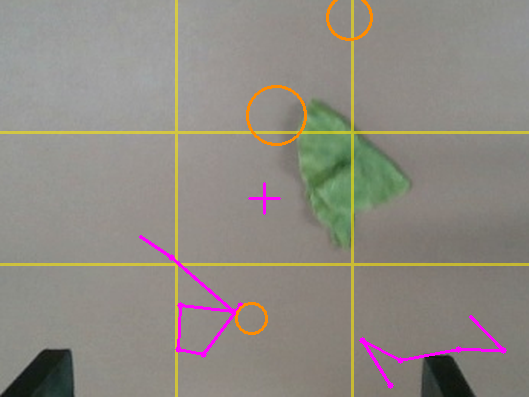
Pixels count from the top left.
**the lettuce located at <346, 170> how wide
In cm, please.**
~9.8 cm

